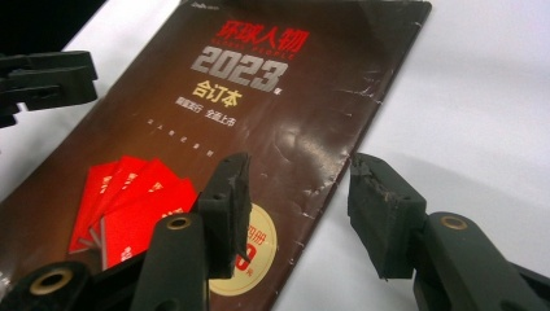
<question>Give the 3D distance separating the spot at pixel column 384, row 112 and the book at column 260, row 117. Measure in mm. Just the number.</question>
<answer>68</answer>
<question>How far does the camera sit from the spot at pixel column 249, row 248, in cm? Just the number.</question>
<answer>13.2</answer>
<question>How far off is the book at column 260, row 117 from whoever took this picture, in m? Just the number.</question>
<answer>0.165</answer>
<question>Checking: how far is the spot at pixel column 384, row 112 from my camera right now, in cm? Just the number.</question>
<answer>14.0</answer>
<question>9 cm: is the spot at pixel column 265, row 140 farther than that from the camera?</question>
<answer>Yes.</answer>
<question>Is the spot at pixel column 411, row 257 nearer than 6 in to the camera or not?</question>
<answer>Yes.</answer>
